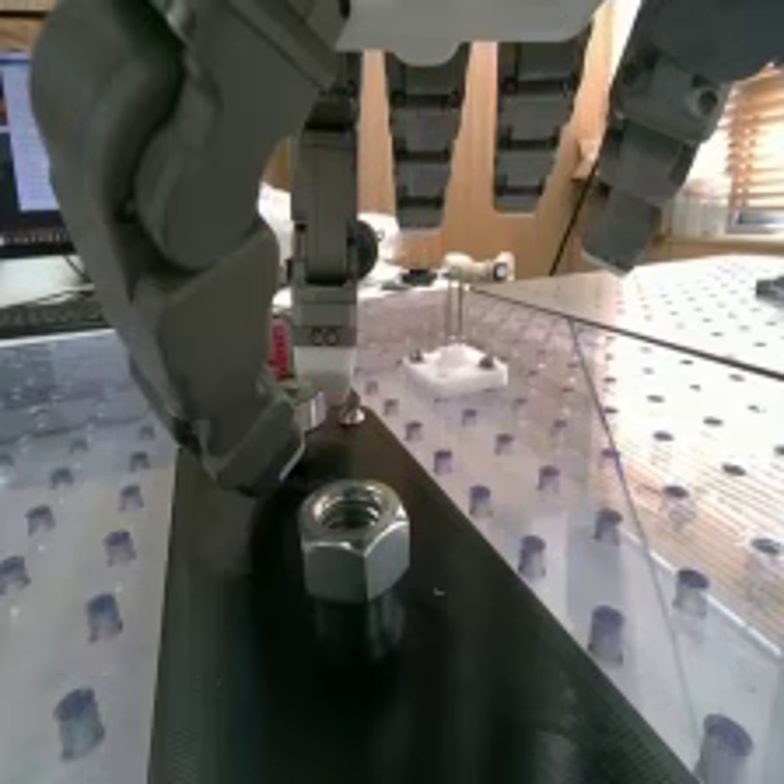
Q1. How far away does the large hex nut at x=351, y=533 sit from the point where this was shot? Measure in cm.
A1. 7.8 cm

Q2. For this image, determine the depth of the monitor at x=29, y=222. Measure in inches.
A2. 34.3 in

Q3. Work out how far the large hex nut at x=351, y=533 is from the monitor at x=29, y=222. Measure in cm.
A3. 106.5 cm

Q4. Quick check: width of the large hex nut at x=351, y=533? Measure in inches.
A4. 0.7 in

